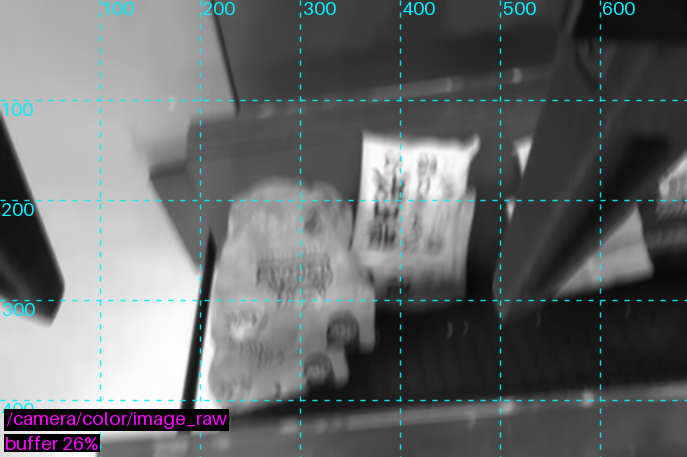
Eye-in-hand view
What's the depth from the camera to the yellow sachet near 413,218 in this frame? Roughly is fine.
702 mm
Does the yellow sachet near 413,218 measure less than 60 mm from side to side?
No
